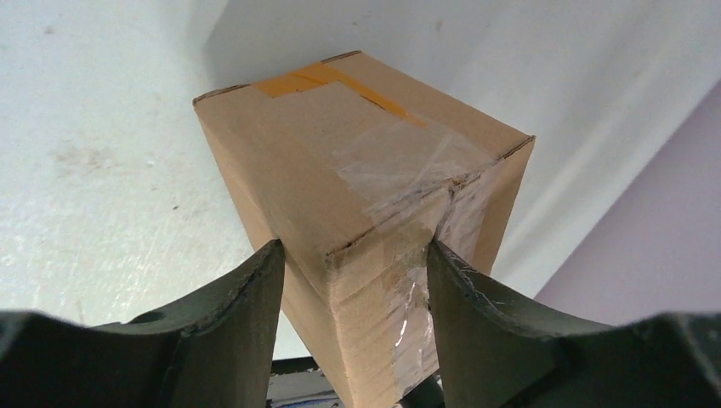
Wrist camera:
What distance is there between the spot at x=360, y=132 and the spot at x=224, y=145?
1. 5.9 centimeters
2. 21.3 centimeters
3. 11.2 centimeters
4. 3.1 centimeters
1
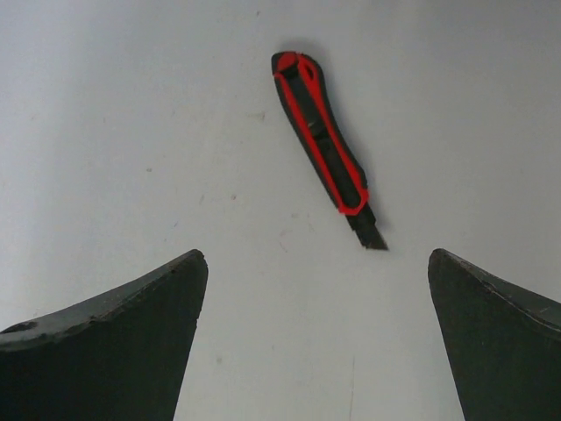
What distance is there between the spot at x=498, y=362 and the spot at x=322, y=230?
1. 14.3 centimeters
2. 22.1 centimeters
2
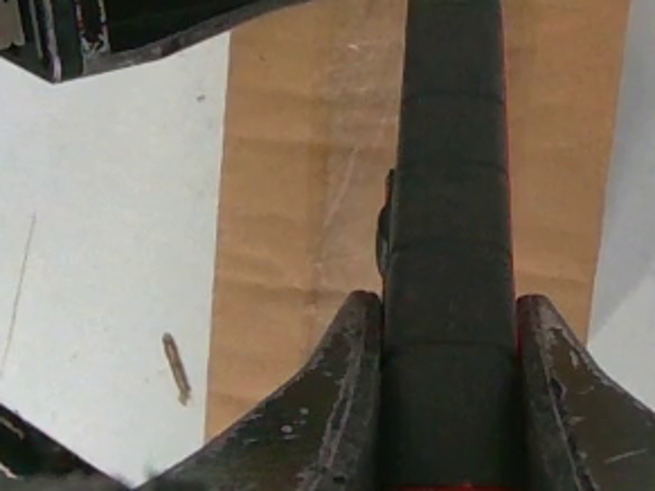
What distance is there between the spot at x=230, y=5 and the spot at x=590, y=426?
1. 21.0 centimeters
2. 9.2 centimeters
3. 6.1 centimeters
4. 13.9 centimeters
4
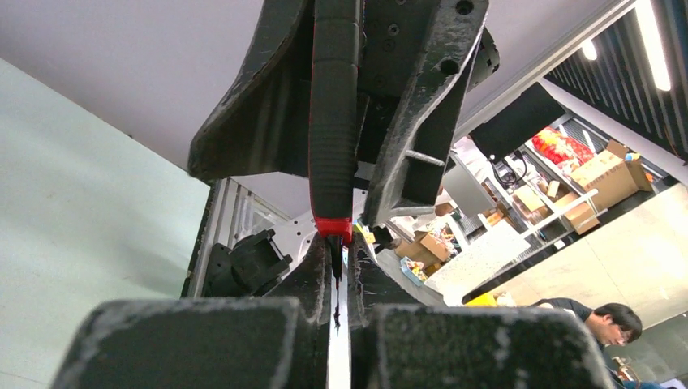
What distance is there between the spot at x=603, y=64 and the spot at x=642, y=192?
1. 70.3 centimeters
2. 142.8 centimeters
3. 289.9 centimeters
2
